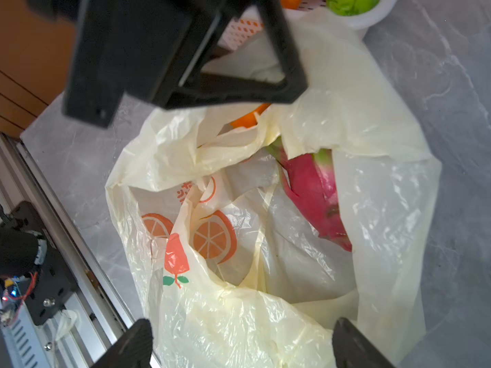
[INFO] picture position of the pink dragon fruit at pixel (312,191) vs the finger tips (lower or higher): Higher.
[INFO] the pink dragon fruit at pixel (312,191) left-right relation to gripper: Right.
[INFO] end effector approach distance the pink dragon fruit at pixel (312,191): 11 cm.
